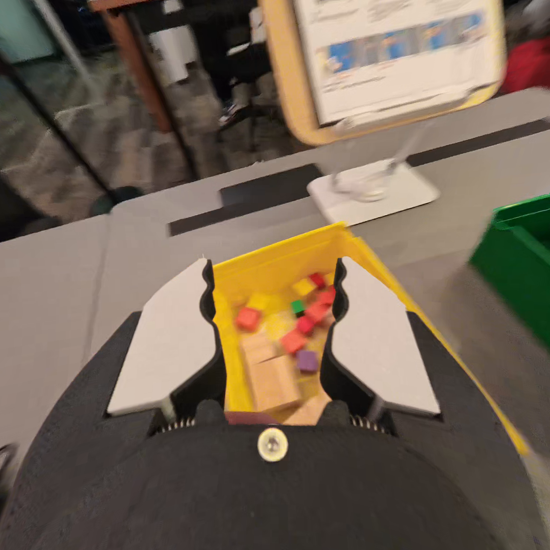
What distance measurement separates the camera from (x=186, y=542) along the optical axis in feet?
0.122

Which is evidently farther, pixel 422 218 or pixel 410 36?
pixel 422 218

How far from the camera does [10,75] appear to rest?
1.090 meters

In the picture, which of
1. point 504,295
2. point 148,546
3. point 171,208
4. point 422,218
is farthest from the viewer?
point 171,208

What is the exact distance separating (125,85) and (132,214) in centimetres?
420.9

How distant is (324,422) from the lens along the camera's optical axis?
0.181 feet

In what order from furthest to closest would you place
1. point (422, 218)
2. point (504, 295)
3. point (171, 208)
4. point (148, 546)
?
point (171, 208)
point (422, 218)
point (504, 295)
point (148, 546)

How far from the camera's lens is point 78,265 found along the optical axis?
512 millimetres

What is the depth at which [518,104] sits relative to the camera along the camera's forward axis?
65.4 centimetres

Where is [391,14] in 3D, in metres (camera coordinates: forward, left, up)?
(0.349, -0.165, 0.372)

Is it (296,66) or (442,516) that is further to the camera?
(296,66)

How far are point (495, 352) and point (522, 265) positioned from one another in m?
0.117

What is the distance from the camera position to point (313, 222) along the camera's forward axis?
0.496m

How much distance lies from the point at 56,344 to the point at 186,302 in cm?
48.1

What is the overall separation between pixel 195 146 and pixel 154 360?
2.523 meters

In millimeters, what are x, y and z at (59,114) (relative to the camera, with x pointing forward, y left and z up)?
(3061, 2731, 2029)

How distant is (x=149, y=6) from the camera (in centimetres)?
109.8

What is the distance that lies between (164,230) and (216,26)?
6.486 feet

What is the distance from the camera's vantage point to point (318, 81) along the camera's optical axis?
354 millimetres

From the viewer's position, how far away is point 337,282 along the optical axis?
0.391ft

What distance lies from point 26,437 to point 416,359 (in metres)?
0.515

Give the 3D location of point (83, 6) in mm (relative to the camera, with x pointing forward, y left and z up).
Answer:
(3800, 3009, 4205)

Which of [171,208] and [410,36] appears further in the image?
[171,208]
